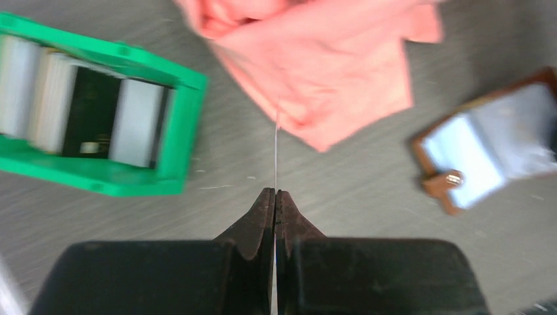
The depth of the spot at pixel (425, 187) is 31.4 cm.
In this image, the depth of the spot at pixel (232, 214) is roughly 31.6 cm.
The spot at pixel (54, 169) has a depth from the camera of 22.6 cm.
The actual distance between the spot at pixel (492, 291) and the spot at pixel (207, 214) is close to 35.3 cm.
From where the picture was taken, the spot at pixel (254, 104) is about 30.5 cm away.
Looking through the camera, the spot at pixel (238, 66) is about 28.6 cm away.
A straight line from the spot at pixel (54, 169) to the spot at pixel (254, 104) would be 18.6 cm long.
